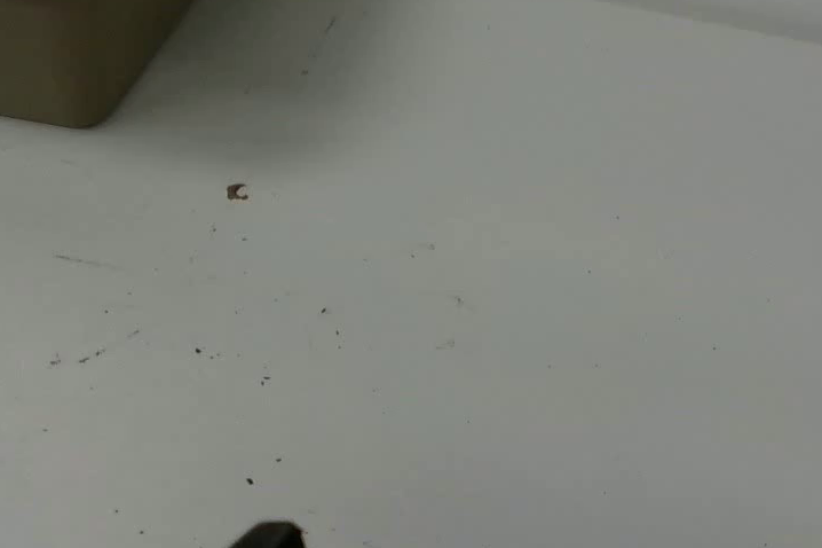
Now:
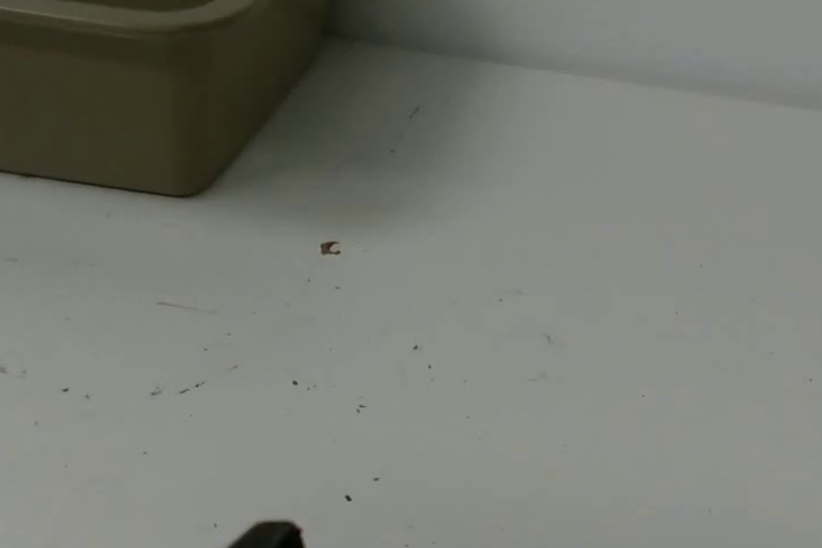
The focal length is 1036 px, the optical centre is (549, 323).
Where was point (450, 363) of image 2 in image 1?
[358, 328]
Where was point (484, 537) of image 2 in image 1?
[384, 521]
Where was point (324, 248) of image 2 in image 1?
[231, 191]
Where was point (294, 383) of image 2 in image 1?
[198, 351]
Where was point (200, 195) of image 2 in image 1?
[99, 126]
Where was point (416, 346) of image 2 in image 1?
[323, 309]
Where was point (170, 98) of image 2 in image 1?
[59, 37]
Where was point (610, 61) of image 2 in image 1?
out of view
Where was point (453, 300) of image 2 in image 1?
[364, 255]
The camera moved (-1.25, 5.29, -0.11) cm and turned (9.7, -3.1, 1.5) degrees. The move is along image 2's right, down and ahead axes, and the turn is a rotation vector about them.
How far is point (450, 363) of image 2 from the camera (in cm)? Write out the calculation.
In image 1: (358, 328)
Lens distortion: small
Without the rotation = (358, 328) rotated by (-9.7, 3.1, -1.5) degrees = (416, 509)
Shift in y = 509 - 363 = 146 px
Pixels from centre = 509 - 323 = 186 px
Depth = (focal length * move down - pixels from centre * move ahead) / shift = (1036 * 5.29 - 186 * (-0.11)) / 146 = (5480.44 - (-20.46)) / 146 = 5500.9 / 146 = 37.7 cm
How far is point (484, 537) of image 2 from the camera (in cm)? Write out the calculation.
In image 1: (384, 521)
Lens distortion: small
Without the rotation = (384, 521) rotated by (-9.7, 3.1, -1.5) degrees = (442, 712)
Shift in y = 712 - 537 = 175 px
Pixels from centre = 712 - 323 = 389 px
Depth = (focal length * move down - pixels from centre * move ahead) / shift = (1036 * 5.29 - 389 * (-0.11)) / 175 = (5480.44 - (-42.79)) / 175 = 5523.23 / 175 = 31.6 cm
